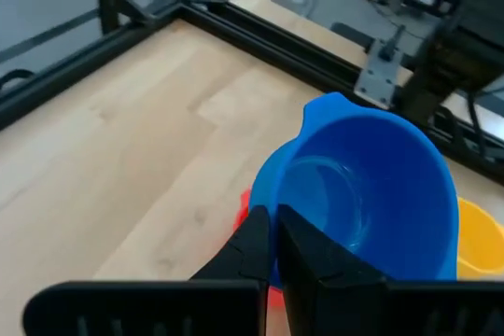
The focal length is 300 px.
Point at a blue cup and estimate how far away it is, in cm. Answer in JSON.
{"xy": [357, 173], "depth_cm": 14.4}
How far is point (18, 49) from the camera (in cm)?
152.1
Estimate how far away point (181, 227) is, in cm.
26.5
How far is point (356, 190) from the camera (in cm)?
14.6
